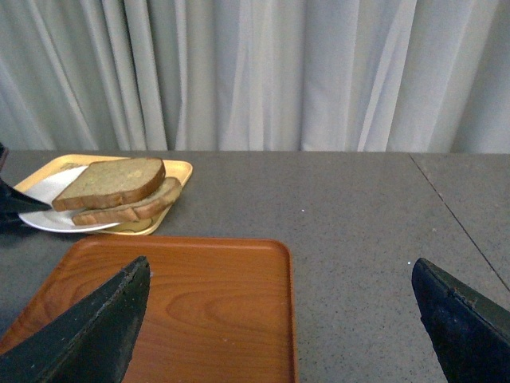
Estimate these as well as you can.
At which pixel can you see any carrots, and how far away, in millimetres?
No carrots in view
